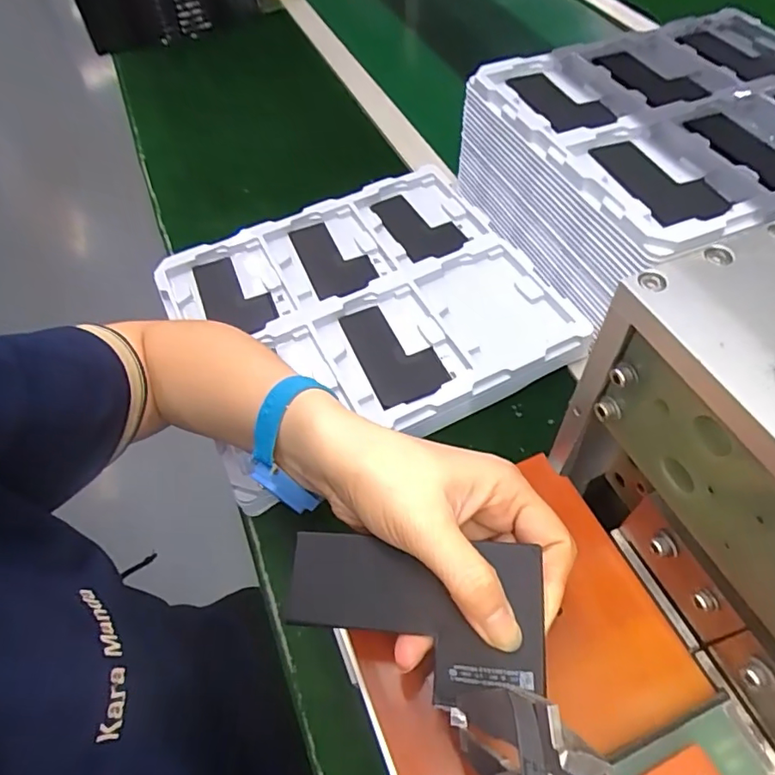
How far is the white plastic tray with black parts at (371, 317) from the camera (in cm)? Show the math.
Edges: (155, 271), (590, 342)
Physical span ≈ 40.4 cm
Span in pixels = √((590 - 155)² + (342 - 271)²) = 441 px
Focal length ≈ 540 px
Depth = focal length × physical span / span in pixels = 540 × 40.4 / 441 = 49.5 cm
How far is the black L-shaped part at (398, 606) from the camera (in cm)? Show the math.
Edges: (285, 614), (544, 627)
Physical span ≈ 10.8 cm
Span in pixels = √((544 - 285)² + (627 - 614)²) = 259 px
Depth = focal length × physical span / span in pixels = 540 × 10.8 / 259 = 22.5 cm
